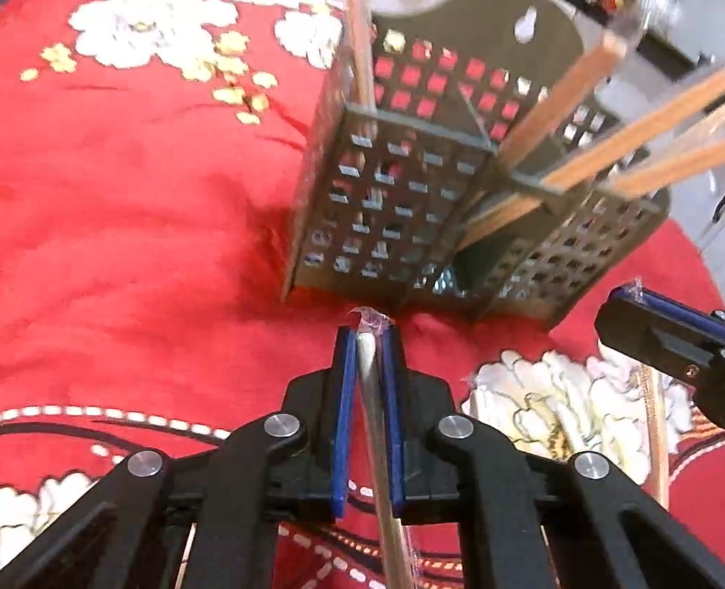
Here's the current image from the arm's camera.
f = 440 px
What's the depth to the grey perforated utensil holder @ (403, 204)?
18 cm

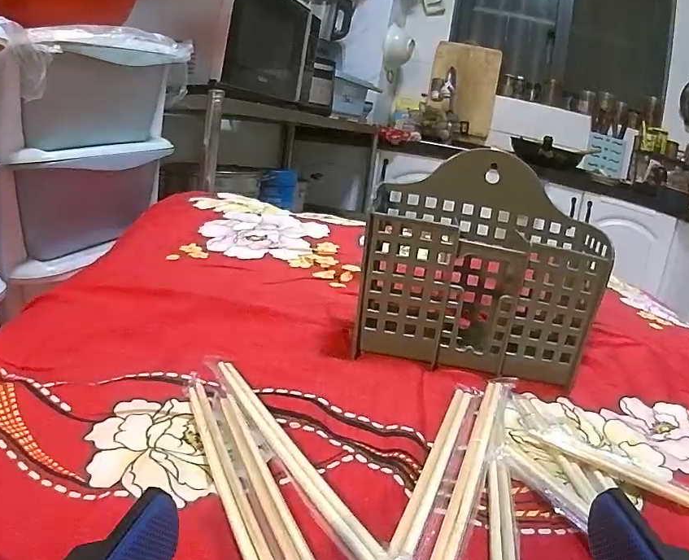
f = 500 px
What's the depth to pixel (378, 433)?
27 cm

